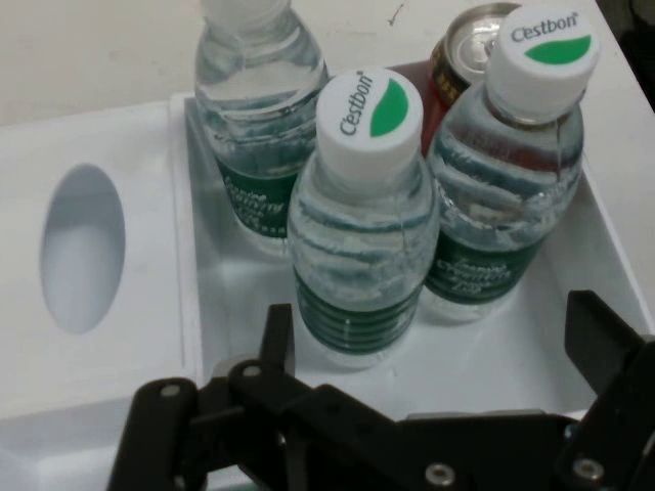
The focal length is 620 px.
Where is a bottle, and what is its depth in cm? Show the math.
Location: (506, 150)
Opposite edges: (441, 126), (570, 199)
Apparent span = √((570 − 441)² + (199 − 126)²) = 148 px
Real span ≈ 5.7 cm
Depth = focal length × real span / apparent span = 620 × 5.7 / 148 = 23.9 cm
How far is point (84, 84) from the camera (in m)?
0.440
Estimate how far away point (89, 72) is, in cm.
44.5
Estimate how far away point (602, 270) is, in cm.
29.6
